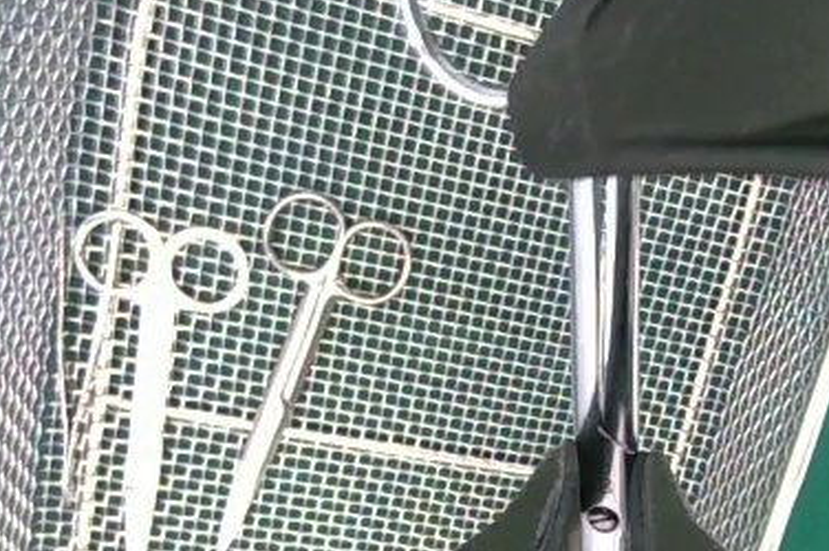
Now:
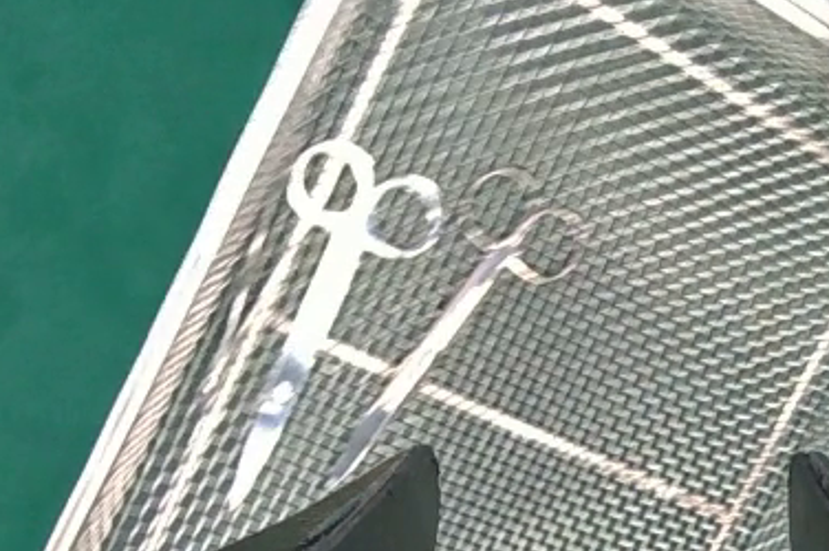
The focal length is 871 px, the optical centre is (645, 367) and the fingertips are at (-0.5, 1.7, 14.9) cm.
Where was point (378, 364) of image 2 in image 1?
[233, 421]
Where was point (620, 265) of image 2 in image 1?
[461, 260]
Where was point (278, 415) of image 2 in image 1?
[148, 494]
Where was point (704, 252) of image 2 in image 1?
[552, 226]
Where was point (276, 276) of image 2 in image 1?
[99, 358]
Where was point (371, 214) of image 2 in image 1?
[172, 274]
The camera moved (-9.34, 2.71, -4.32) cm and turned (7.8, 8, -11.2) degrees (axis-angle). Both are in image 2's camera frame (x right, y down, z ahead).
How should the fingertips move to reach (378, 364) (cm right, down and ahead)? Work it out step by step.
Same point in image 1: (233, 421)
Lens distortion: small
Corrected for the turn = (233, 421) rotated by (-7.8, -8, 11.2) degrees = (52, 448)
Parallax in x = 52 − 378 = -326 px
Pixels from centre = 52 − 645 = -593 px
Depth = (focal length × move right − pixels from centre × move ahead) ÷ parallax = (871 × (-9.34) − (-593) × (-4.32)) ÷ (-326) = (-8135.14 − 2561.76) ÷ (-326) = -10696.9 ÷ (-326) = 32.8 cm
Right of the camera = (x − centre x) × depth ÷ focal length = (378 − 645) × 32.8 ÷ 871 = -10.1 cm
Down from the camera = (y − centre y) × depth ÷ focal length = (364 − 367) × 32.8 ÷ 871 = -0.1 cm
Offset = (right, down, depth) − fingertips = (-10.1, -0.1, 32.8) − (-0.5, 1.7, 14.9) = (-9.6, -1.8, 17.9) cm
Would the fingertips close on that exact spot? no
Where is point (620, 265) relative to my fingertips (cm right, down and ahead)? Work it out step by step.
Same point in image 1: (461, 260)
Lens distortion: small
Corrected for the turn = (461, 260) rotated by (-7.8, -8, 11.2) degrees = (346, 330)
Parallax in x = 346 − 620 = -274 px
Pixels from centre = 346 − 645 = -299 px
Depth = (focal length × move right − pixels from centre × move ahead) ÷ parallax = (871 × (-9.34) − (-299) × (-4.32)) ÷ (-274) = (-8135.14 − 1291.68) ÷ (-274) = -9426.82 ÷ (-274) = 34.4 cm
Right of the camera = (x − centre x) × depth ÷ focal length = (620 − 645) × 34.4 ÷ 871 = -1.0 cm
Down from the camera = (y − centre y) × depth ÷ focal length = (265 − 367) × 34.4 ÷ 871 = -4.0 cm
Offset = (right, down, depth) − fingertips = (-1.0, -4.0, 34.4) − (-0.5, 1.7, 14.9) = (-0.5, -5.7, 19.5) cm
Would the fingertips close on that exact spot? no
